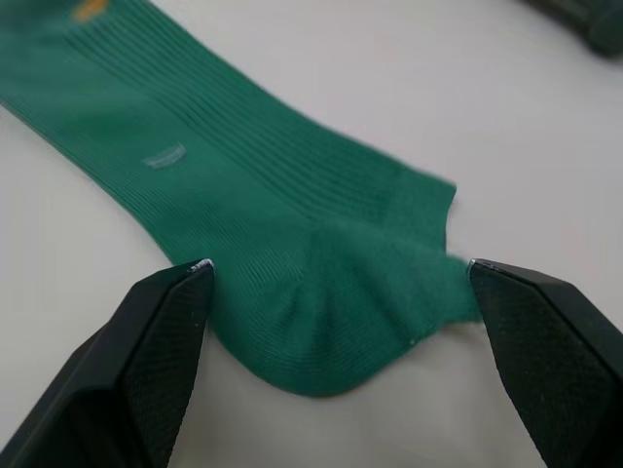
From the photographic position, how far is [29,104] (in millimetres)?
131

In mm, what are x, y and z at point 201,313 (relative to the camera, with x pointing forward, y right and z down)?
(90, -26, 19)

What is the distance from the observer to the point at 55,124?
129mm

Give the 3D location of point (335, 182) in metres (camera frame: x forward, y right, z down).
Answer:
(0.128, 0.008, -0.016)

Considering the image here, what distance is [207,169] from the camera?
0.124 m

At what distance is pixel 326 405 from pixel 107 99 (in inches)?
4.96

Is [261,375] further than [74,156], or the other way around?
[74,156]

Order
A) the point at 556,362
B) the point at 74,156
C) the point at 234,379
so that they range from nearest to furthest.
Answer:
the point at 556,362 → the point at 234,379 → the point at 74,156

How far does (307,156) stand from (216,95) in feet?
0.154

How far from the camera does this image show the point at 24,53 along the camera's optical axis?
142mm

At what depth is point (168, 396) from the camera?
0.230 feet

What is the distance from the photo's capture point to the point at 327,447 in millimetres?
92

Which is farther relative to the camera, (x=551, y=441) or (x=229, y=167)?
(x=229, y=167)

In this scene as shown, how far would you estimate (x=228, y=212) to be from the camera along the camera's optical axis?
0.375 ft

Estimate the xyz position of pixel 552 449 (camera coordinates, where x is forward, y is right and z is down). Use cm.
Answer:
(6.8, 4.4, 4.0)

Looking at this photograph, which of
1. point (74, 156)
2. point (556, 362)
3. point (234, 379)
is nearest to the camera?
point (556, 362)

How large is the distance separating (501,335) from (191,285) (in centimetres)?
7.0

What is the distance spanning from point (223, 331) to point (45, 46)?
134 mm

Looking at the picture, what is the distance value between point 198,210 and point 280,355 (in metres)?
0.049

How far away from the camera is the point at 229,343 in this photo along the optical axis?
0.318ft

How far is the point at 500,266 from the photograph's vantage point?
0.091 metres
